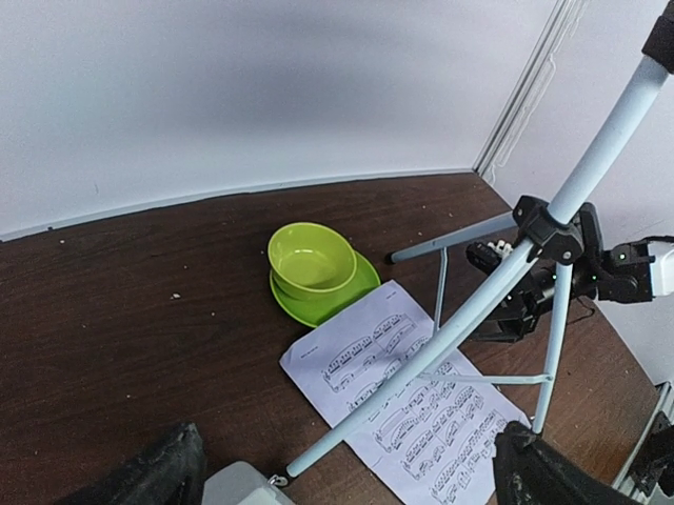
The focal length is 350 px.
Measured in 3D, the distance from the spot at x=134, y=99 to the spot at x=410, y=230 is 489 millimetres.
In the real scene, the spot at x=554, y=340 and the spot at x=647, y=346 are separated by 558 millimetres, point to point.
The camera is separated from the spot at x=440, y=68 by 593 millimetres.
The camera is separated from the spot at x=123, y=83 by 362 millimetres.
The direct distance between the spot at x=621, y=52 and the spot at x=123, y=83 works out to 903 millimetres.
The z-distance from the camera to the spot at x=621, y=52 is 495 millimetres.
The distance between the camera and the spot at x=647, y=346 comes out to 565 millimetres.
